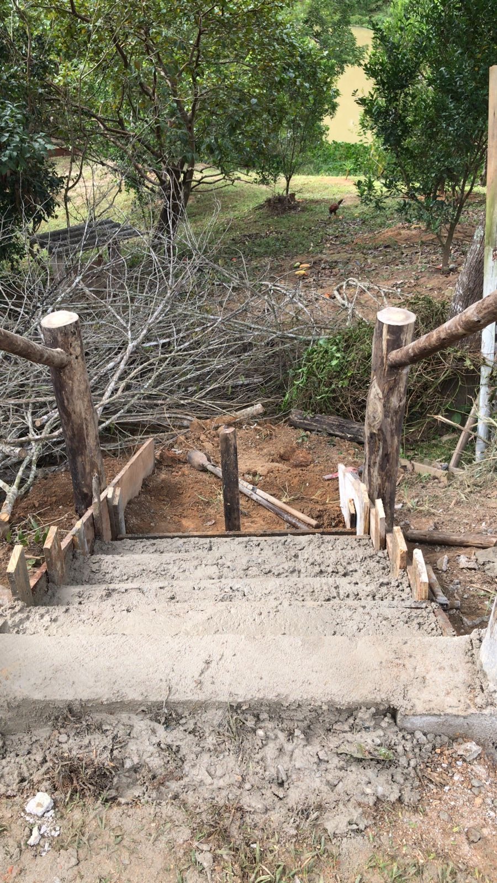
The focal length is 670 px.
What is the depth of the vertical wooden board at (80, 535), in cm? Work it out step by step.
Edges: (78, 520), (84, 556)
True size: about 17.1 cm
Apparent size = sqrt((84 - 78)^2 + (556 - 520)^2) = 36 px
Distance from the camera = focal length * true size / apparent size = 670 * 17.1 / 36 = 318.3 cm
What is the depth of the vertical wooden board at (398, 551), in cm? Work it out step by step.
Edges: (399, 526), (396, 576)
True size: about 21.3 cm
Apparent size = sqrt((399 - 396)^2 + (576 - 526)^2) = 50 px
Distance from the camera = focal length * true size / apparent size = 670 * 21.3 / 50 = 285.4 cm
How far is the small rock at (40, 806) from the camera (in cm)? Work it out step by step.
Edges: (27, 815), (50, 796)
True size: about 7.9 cm
Apparent size = sqrt((50 - 27)^2 + (815 - 796)^2) = 30 px
Distance from the camera = focal length * true size / apparent size = 670 * 7.9 / 30 = 176.4 cm
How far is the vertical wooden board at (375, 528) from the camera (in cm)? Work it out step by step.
Edges: (374, 506), (374, 549)
True size: about 20.8 cm
Apparent size = 549 - 506 = 43 px
Distance from the camera = focal length * true size / apparent size = 670 * 20.8 / 43 = 324.1 cm
